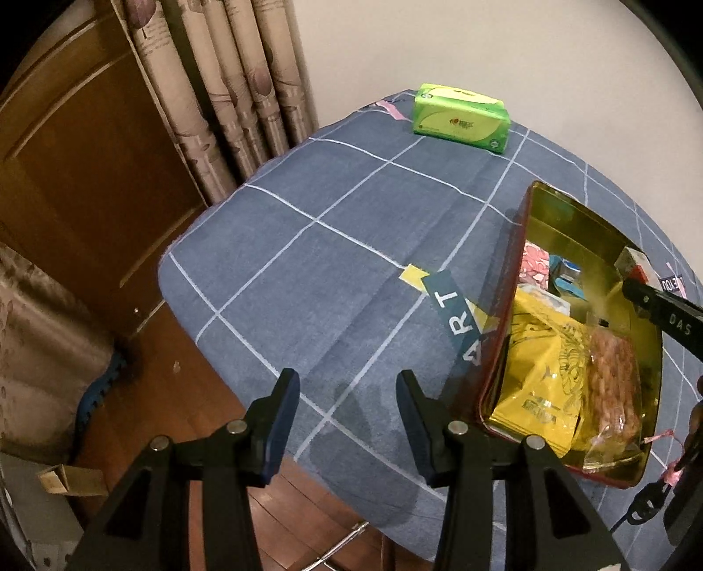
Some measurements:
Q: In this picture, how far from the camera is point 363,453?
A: 15 cm
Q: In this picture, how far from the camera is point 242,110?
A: 54 cm
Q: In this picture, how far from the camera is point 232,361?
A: 19 cm
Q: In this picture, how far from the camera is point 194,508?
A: 54 cm
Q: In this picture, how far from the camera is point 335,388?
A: 18 cm
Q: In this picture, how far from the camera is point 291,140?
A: 72 cm
